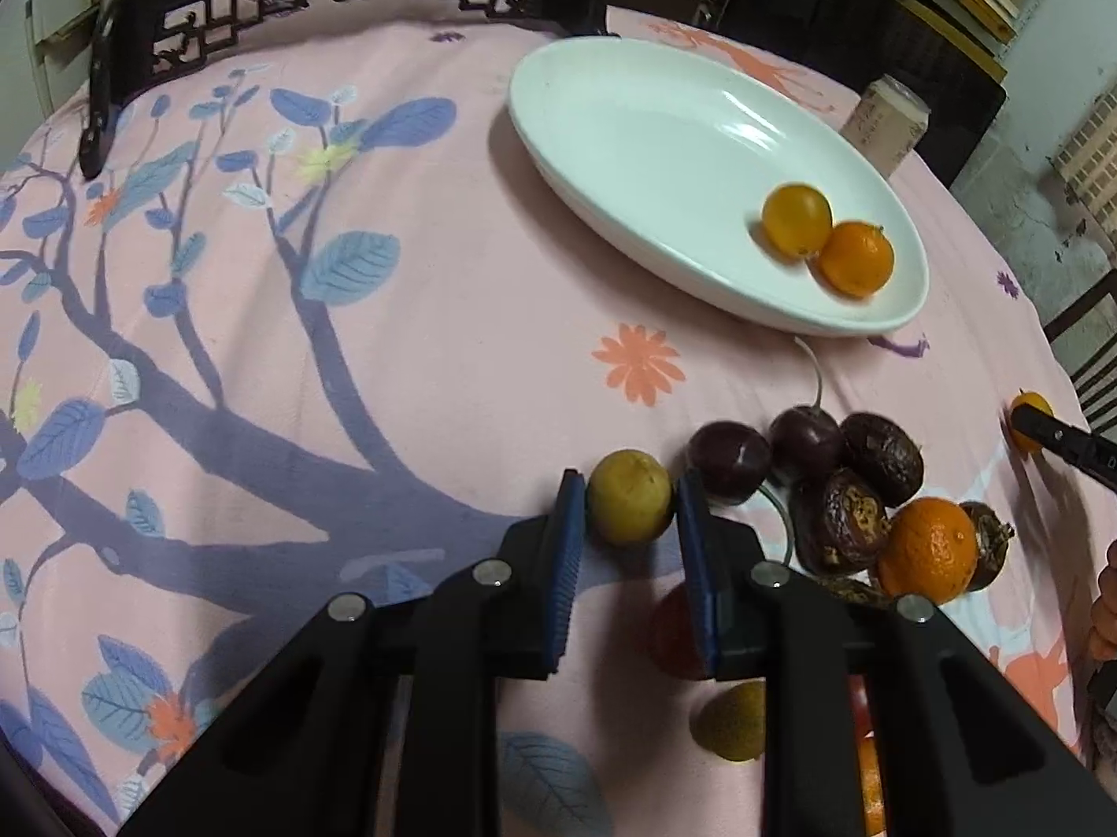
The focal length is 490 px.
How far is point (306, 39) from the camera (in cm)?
22.9
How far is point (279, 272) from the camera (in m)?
0.139
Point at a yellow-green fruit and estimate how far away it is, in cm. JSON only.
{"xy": [629, 495], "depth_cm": 11.8}
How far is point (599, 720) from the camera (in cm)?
10.3
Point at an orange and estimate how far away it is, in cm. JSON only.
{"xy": [928, 549], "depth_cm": 14.0}
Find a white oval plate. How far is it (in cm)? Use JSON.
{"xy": [645, 120], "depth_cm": 27.5}
